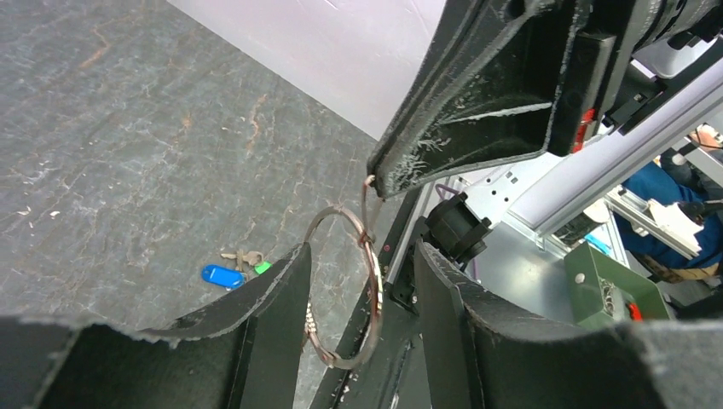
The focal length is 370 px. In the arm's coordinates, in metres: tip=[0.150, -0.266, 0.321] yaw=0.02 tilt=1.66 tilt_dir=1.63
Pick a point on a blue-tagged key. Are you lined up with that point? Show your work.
Blue-tagged key: at (216, 274)
Spot straight below the gripper: below the image
Error right in the image ~ -0.057 m
Error up in the image ~ 0.161 m
Image right, in the arm's axes = (cos(yaw), sin(yaw)) = (cos(0.02), sin(0.02)) = (1.000, 0.020)
Image up, in the arm's axes = (-sin(yaw), cos(yaw)) = (-0.020, 1.000)
Move = error right * image right + error up * image up = -0.057 * (1.000, 0.020) + 0.161 * (-0.020, 1.000) = (-0.060, 0.160) m
Goal = tip + move = (0.150, -0.266) + (-0.060, 0.160) = (0.090, -0.106) m
Length of the move = sqrt((-0.060)**2 + 0.160**2) = 0.171 m
Lined up (within 0.02 m)? 0.171 >= 0.02, so no
